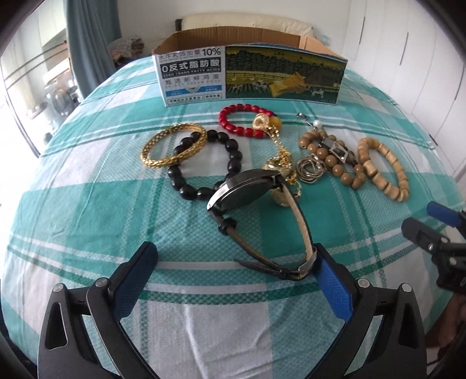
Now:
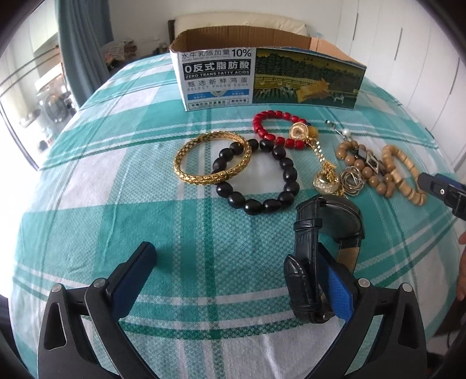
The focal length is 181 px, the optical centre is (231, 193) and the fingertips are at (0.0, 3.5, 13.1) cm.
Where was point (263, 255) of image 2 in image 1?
[196, 229]
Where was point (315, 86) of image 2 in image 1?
[289, 80]
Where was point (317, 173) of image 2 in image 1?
[268, 159]
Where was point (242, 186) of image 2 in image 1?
[194, 170]
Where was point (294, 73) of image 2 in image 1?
[266, 68]
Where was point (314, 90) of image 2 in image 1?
[289, 84]
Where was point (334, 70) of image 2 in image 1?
[309, 64]
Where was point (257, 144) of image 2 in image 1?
[216, 134]
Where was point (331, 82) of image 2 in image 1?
[307, 76]
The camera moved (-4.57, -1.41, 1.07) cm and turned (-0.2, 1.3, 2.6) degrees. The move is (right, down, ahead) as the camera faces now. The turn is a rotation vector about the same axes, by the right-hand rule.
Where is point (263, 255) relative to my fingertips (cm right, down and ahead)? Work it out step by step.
Same point in image 1: (196, 229)
Lens distortion: small
With the camera's turn undone = (196, 229) rotated by (0.2, -1.3, -2.6) degrees = (193, 230)
Parallax in x = 193 - 263 = -70 px
Pixels from centre = 193 - 231 = -38 px
Depth = (focal length * move right - pixels from centre * move ahead) / parallax = (181 * (-4.57) - (-38) * 1.07) / (-70) = (-827.17 - (-40.66)) / (-70) = -786.51 / (-70) = 11.2 cm
Right of the camera ~ 2.1 cm
Down from the camera ~ 4.0 cm
Offset = (right, down, depth) - fingertips = (2.1, 4.0, 11.2) - (0.0, 3.5, 13.1) = (2.1, 0.5, -1.9) cm
Between the fingers? maybe
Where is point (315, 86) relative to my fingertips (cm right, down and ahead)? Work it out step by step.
Same point in image 1: (289, 80)
Lens distortion: too large to triangulate
Depth ~ 19.4 cm
Right of the camera ~ 11.4 cm
Down from the camera ~ -14.5 cm
Offset = (right, down, depth) - fingertips = (11.4, -14.5, 19.4) - (0.0, 3.5, 13.1) = (11.4, -18.0, 6.3) cm
Between the fingers? no
